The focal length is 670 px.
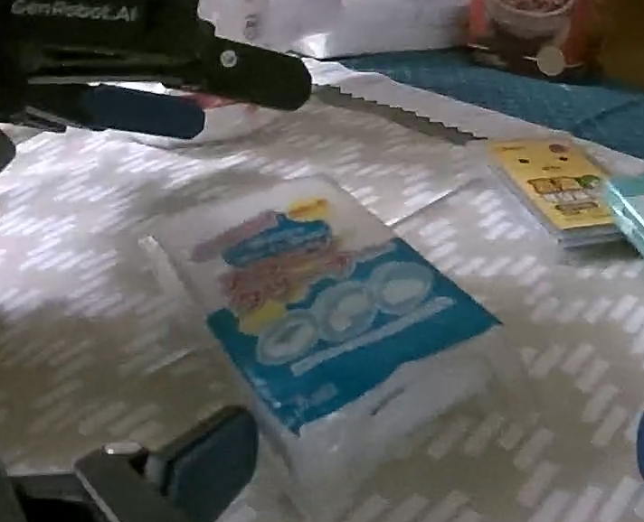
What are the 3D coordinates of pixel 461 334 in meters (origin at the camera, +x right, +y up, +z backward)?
(0.032, -0.017, -0.154)

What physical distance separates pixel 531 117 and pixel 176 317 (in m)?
0.240

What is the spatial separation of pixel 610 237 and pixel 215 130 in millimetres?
195

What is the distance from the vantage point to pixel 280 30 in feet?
1.138

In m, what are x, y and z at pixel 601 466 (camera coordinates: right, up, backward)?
(0.069, -0.053, -0.153)

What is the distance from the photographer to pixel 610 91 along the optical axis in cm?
41.7

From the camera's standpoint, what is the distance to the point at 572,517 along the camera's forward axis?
142 millimetres

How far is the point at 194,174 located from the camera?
0.303 m

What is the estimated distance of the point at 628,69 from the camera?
0.494 m

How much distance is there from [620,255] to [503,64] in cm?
26.3

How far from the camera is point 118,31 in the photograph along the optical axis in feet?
0.493

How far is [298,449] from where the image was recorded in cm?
14.0

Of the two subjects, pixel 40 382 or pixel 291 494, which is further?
pixel 40 382

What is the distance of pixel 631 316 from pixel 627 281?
2.1cm

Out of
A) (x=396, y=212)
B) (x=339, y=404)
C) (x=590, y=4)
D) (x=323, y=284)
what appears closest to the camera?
(x=339, y=404)

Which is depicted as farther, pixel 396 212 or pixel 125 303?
pixel 396 212

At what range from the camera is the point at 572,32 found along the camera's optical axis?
418 millimetres
